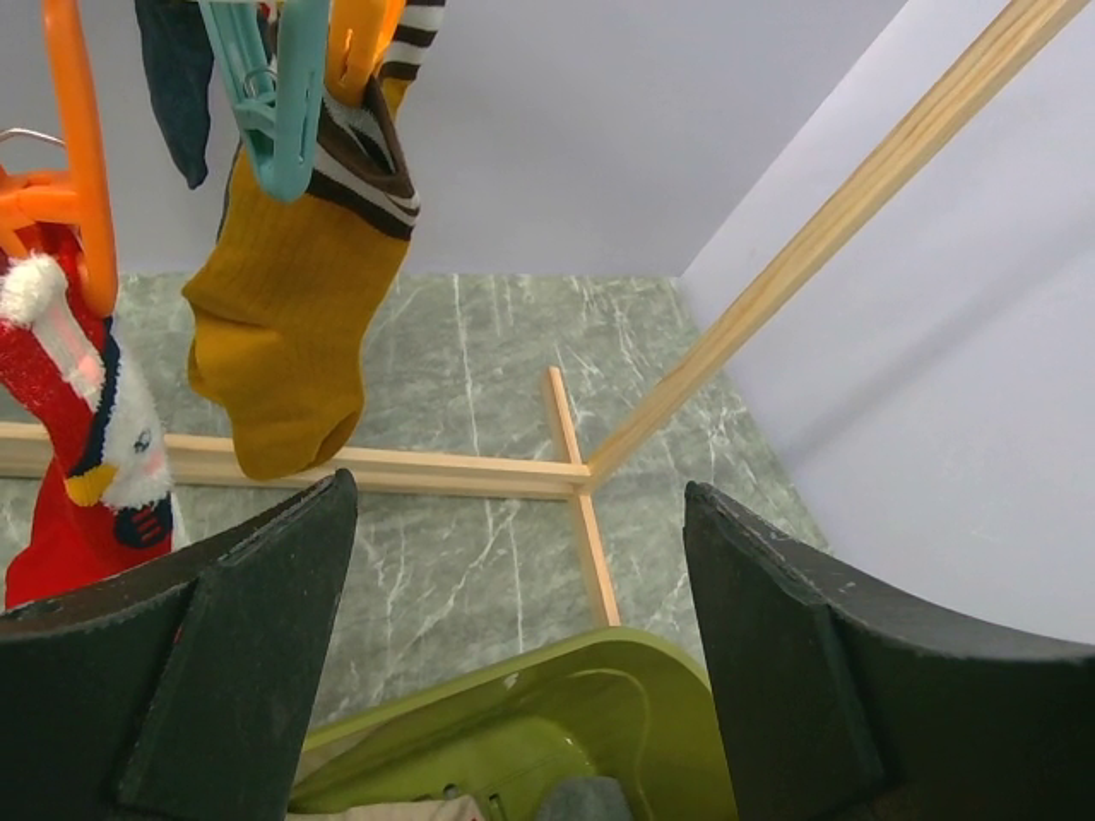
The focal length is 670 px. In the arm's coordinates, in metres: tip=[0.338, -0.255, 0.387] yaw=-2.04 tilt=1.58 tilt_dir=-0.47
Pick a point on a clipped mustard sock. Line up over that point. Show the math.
Clipped mustard sock: pixel (291, 325)
Going straight down, the gripper lands at: (267, 792)
Gap right in the image ~ -0.065 m, after correcting for the viewing angle (in raw pixels, the point is right of the landing spot)
Gap up in the image ~ 0.160 m
Image right, in the arm's axes = (cos(yaw), sin(yaw)) = (cos(-2.04), sin(-2.04)) = (-0.452, -0.892)
Image up, in the arm's axes = (-sin(yaw), cos(yaw)) = (0.892, -0.452)
Move = gap right * image right + gap up * image up = -0.065 * (-0.452, -0.892) + 0.160 * (0.892, -0.452) = (0.172, -0.014) m
New position = tip + move = (0.338, -0.255) + (0.172, -0.014) = (0.510, -0.269) m
Length of the move = sqrt(0.172**2 + (-0.014)**2) = 0.173 m
Lined up before moving (within 0.02 m)? 0.173 >= 0.02, so no
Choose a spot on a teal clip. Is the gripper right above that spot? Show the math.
Teal clip: pixel (274, 86)
Going straight down, the gripper lands at: (267, 792)
Gap right in the image ~ -0.081 m
Gap up in the image ~ 0.098 m
Image right, in the arm's axes = (cos(yaw), sin(yaw)) = (cos(-2.04), sin(-2.04)) = (-0.452, -0.892)
Image up, in the arm's axes = (-sin(yaw), cos(yaw)) = (0.892, -0.452)
Move = gap right * image right + gap up * image up = -0.081 * (-0.452, -0.892) + 0.098 * (0.892, -0.452) = (0.124, 0.028) m
New position = tip + move = (0.338, -0.255) + (0.124, 0.028) = (0.462, -0.227) m
Length of the move = sqrt(0.124**2 + 0.028**2) = 0.127 m
Lined up (within 0.02 m)? 0.127 >= 0.02, so no
